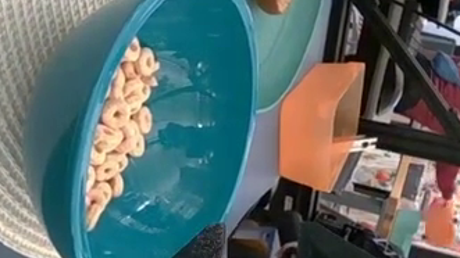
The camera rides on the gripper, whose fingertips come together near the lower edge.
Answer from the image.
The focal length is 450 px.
how far is the bowl near (188, 15) away from the gripper tips
(A) 8.0 cm
(B) 4.5 cm
(C) 14.3 cm
(D) 2.5 cm
C

